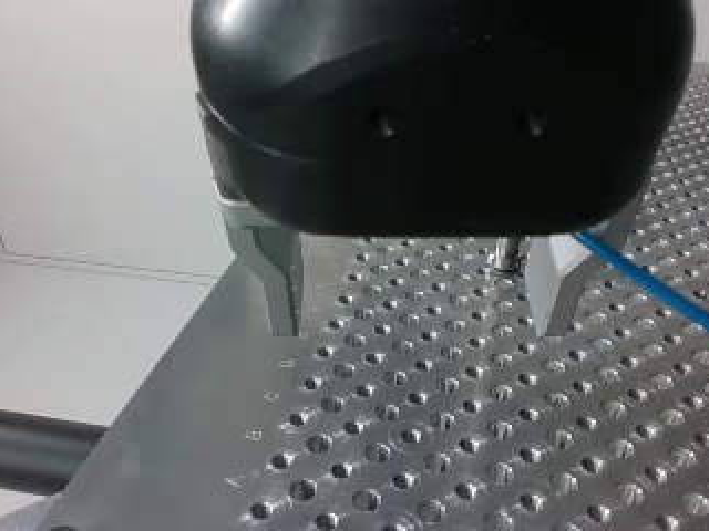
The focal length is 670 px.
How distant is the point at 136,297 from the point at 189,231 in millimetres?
191

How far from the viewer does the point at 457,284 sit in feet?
1.040

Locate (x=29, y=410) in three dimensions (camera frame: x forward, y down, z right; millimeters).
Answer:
(1198, 256, -572)

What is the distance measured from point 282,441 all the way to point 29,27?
4.500 feet

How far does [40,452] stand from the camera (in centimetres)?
26.1

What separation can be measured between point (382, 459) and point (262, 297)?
109mm

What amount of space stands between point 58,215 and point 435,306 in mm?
1452

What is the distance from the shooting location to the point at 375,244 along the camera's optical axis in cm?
34.9

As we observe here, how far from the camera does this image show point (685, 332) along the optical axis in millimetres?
284

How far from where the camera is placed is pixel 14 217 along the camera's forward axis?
1590mm

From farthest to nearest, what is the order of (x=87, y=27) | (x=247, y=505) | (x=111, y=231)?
(x=111, y=231), (x=87, y=27), (x=247, y=505)

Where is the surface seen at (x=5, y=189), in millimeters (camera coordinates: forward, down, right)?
(1554, -172, -789)

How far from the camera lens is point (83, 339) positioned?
4.522 ft

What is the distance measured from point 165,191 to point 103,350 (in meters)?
0.363

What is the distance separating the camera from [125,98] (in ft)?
4.520

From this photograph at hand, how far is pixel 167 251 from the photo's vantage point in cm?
154.9

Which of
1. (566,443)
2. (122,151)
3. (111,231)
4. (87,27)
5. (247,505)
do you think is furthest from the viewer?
(111,231)

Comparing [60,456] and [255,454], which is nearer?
[255,454]

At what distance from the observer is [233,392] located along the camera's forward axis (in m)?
0.248

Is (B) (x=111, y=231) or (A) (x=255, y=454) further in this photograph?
(B) (x=111, y=231)

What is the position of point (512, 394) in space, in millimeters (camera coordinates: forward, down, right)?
(250, 49, 59)

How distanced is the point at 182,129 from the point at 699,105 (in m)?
1.045

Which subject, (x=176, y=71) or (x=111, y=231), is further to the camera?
(x=111, y=231)
